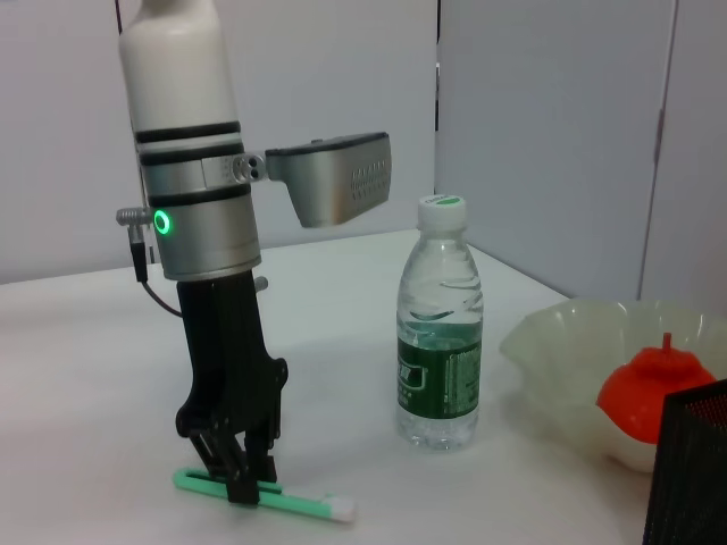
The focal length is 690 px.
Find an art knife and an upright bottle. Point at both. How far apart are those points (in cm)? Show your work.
Art knife: pixel (267, 497), depth ~ 43.8 cm
Upright bottle: pixel (440, 324), depth ~ 45.9 cm
Difference in the image plane ~ 15.6 cm
Depth difference = 45.9 - 43.8 = 2.1 cm
Straight-line distance = sqrt(difference in the image plane**2 + depth difference**2) = sqrt(15.6**2 + 2.1**2) = 15.7 cm
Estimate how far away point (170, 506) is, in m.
0.444
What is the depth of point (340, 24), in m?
0.889
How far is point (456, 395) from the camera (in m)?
0.475
